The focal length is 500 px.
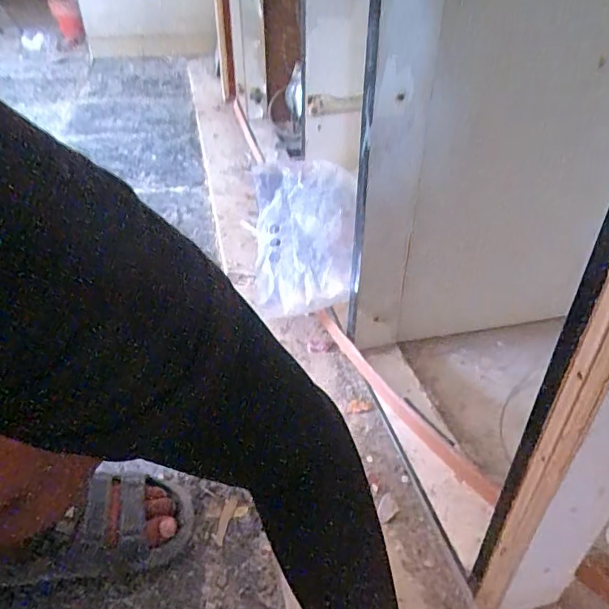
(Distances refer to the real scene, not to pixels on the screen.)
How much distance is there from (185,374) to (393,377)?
44.1 centimetres

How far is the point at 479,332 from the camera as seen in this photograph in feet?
2.793

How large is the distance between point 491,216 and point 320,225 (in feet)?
0.891

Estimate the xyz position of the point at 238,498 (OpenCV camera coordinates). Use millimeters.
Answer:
(-84, 246, 633)

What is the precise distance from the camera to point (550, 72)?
360mm

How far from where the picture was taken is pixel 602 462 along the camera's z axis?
337mm

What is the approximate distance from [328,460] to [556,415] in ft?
0.515

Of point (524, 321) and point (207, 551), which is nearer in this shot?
point (207, 551)

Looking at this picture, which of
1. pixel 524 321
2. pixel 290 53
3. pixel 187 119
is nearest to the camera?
pixel 524 321

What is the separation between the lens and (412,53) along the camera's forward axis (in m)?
0.436

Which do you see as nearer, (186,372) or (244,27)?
(186,372)

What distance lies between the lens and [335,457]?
1.130 feet

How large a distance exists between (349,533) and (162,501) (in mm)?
313

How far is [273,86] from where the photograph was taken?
4.806 ft

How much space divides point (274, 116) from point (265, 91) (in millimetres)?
76

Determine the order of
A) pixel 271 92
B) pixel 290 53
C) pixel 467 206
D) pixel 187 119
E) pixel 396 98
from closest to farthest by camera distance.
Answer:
pixel 396 98, pixel 467 206, pixel 290 53, pixel 271 92, pixel 187 119

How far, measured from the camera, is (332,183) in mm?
848

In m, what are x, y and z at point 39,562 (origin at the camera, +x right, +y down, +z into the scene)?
(-0.287, 0.279, 0.538)

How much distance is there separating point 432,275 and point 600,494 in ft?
1.571

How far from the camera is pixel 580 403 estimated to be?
313 millimetres

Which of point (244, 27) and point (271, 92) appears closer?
point (244, 27)

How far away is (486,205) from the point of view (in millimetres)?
655

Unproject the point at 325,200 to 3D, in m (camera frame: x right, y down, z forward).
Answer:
(0.035, -0.174, 0.835)
